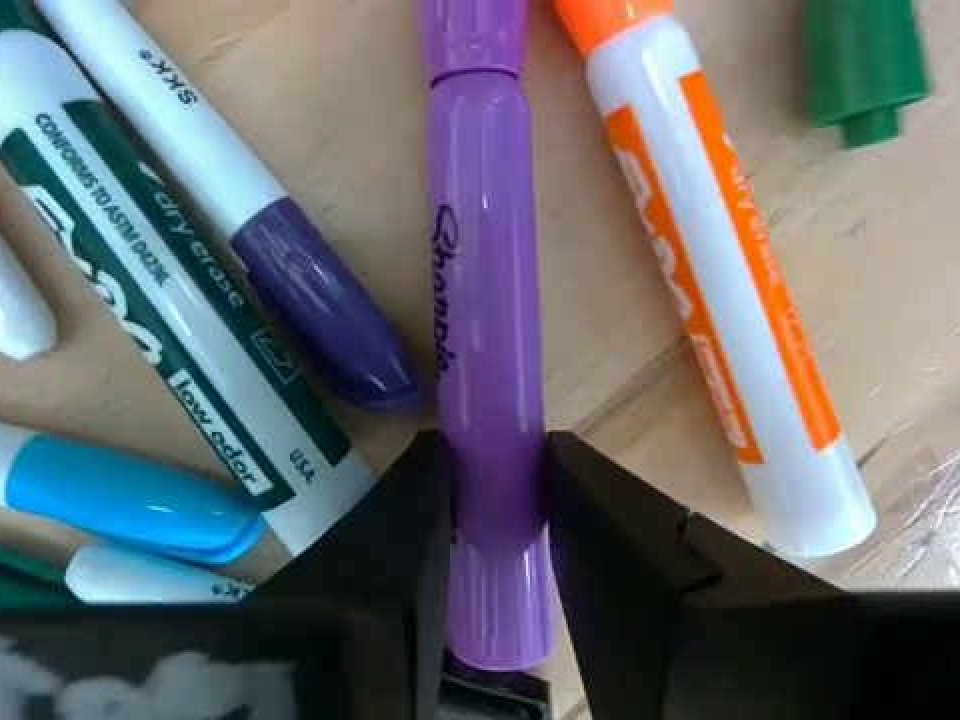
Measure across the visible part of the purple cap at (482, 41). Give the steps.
Physical size ≈ 1.5 cm
Opposite edges: (425, 41), (523, 41)
Size in the image = 523 - 425 = 98 px
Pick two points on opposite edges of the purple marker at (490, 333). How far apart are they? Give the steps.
Physical size ≈ 1.5 cm
Opposite edges: (437, 336), (538, 331)
Size in the image = sqrt((538 - 437)^2 + (336 - 331)^2) = 101 px
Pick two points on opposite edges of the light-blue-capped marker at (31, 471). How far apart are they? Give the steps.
Physical size ≈ 1.2 cm
Opposite edges: (21, 510), (42, 435)
Size in the image = sqrt((42 - 21)^2 + (510 - 435)^2) = 78 px
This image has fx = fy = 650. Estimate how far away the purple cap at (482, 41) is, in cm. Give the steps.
Depth = focal length * physical size / size in the image = 650 * 1.5 / 98 = 9.9 cm
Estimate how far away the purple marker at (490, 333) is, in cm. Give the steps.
Depth = focal length * physical size / size in the image = 650 * 1.5 / 101 = 9.7 cm
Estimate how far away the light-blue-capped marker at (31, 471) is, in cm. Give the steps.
Depth = focal length * physical size / size in the image = 650 * 1.2 / 78 = 10.0 cm
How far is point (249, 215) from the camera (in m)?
0.10
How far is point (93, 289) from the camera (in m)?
0.10
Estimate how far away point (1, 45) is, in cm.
9.0
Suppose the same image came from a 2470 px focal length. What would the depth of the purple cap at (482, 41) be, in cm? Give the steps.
Depth = focal length * physical size / size in the image = 2470 * 1.5 / 98 = 37.8 cm
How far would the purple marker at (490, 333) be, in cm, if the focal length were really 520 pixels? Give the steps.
Depth = focal length * physical size / size in the image = 520 * 1.5 / 101 = 7.7 cm
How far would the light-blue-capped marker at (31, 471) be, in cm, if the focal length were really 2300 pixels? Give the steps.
Depth = focal length * physical size / size in the image = 2300 * 1.2 / 78 = 35.4 cm
